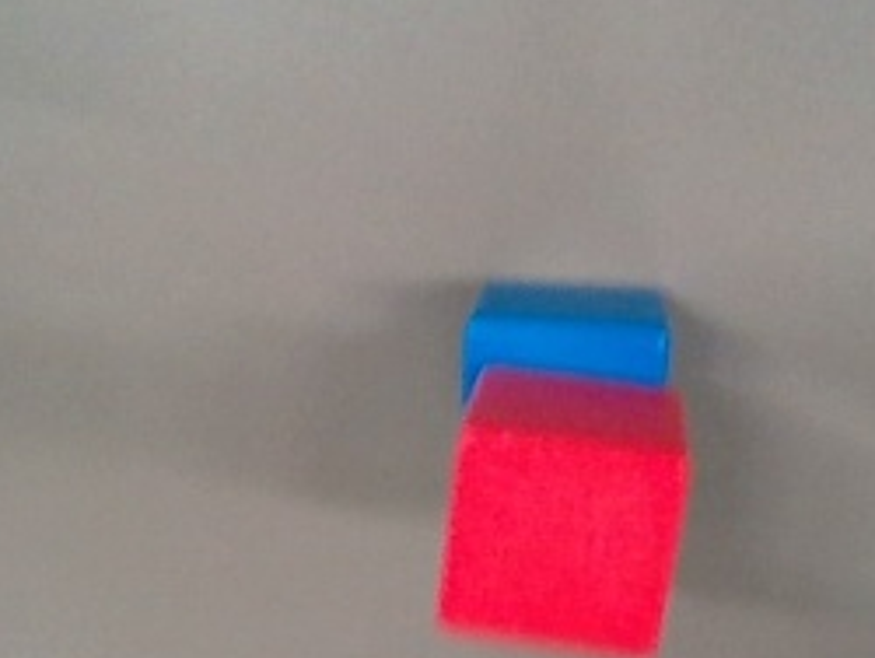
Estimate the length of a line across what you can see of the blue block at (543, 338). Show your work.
True size ≈ 5.0 cm
Edges: (463, 346), (669, 327)
Apparent size = √((669 - 463)² + (346 - 327)²) = 207 px
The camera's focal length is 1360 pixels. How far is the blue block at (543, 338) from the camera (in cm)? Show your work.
Depth = focal length · true size / apparent size = 1360 · 5.0 / 207 = 32.9 cm
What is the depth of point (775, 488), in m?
0.38
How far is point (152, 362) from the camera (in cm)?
39.0
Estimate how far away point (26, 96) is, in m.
0.37
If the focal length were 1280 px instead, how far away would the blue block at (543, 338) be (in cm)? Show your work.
Depth = focal length · true size / apparent size = 1280 · 5.0 / 207 = 30.9 cm
